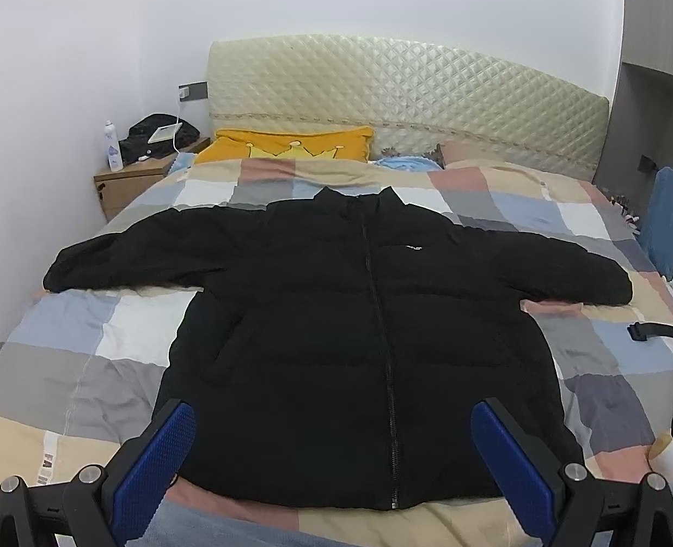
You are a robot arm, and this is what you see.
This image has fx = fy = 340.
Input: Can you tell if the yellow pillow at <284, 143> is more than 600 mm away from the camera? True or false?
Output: True.
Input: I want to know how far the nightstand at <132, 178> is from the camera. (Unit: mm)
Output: It's 1169 mm away.
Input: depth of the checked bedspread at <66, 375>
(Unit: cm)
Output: About 40.2 cm from the camera.
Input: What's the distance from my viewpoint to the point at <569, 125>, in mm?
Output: Looks like 1098 mm.
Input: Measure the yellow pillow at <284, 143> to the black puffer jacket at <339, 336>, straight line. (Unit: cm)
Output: approx 94.0 cm
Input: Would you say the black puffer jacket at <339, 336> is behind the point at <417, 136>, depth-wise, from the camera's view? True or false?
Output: False.
